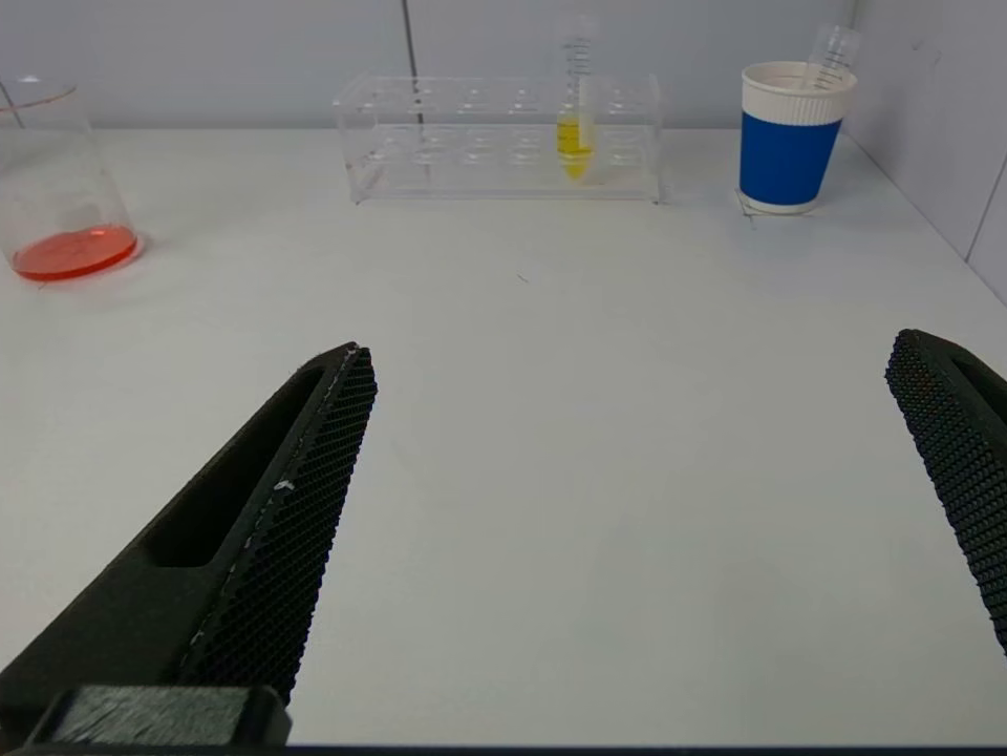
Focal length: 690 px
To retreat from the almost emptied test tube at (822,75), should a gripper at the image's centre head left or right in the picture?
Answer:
left
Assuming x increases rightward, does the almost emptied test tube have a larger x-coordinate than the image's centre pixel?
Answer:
yes
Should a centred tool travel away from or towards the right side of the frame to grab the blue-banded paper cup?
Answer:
towards
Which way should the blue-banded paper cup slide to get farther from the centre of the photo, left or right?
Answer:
right
